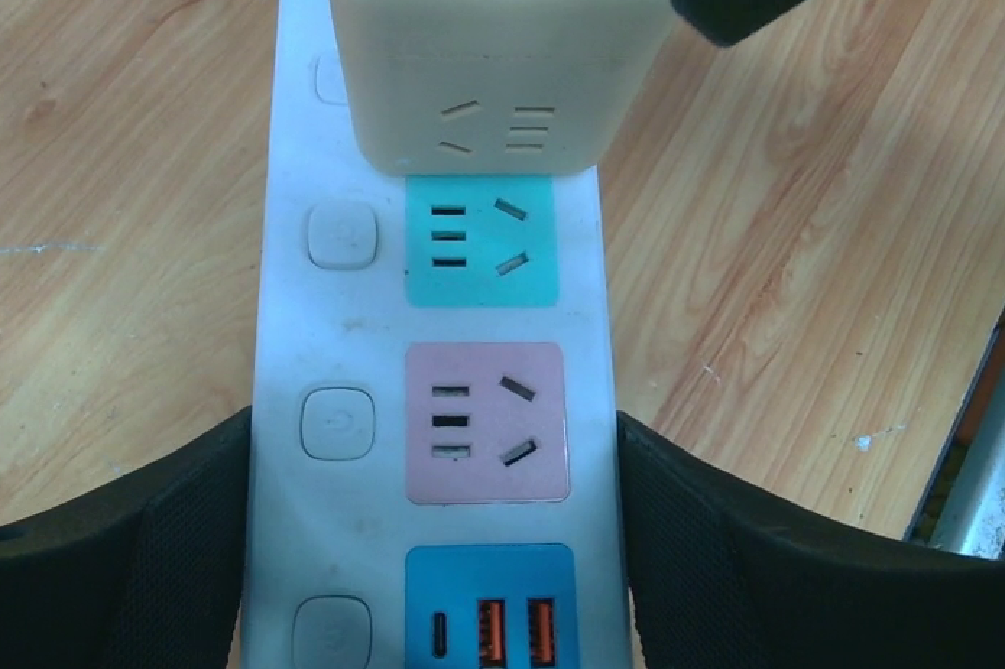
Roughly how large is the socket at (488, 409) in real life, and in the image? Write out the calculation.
True size: about 3.2 cm
Edges: (488, 344), (488, 502)
Size in pixels = 502 - 344 = 158 px
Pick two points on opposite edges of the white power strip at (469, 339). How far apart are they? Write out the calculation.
True size: about 7.4 cm
Edges: (258, 339), (609, 339)
Size in pixels = 609 - 258 = 351 px
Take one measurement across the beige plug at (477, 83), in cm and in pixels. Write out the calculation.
True size: about 5.2 cm
Edges: (346, 83), (641, 83)
Size in pixels = 641 - 346 = 295 px
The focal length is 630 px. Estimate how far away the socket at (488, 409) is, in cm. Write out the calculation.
Distance = focal length * true size / size in pixels = 630 * 3.2 / 158 = 12.8 cm
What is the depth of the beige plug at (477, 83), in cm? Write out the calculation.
Distance = focal length * true size / size in pixels = 630 * 5.2 / 295 = 11.1 cm
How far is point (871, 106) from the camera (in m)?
0.189
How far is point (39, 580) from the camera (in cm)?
6.1
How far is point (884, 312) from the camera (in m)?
0.173
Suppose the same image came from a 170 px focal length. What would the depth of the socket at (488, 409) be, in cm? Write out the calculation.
Distance = focal length * true size / size in pixels = 170 * 3.2 / 158 = 3.4 cm
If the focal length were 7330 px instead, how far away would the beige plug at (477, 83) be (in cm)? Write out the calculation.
Distance = focal length * true size / size in pixels = 7330 * 5.2 / 295 = 129.2 cm
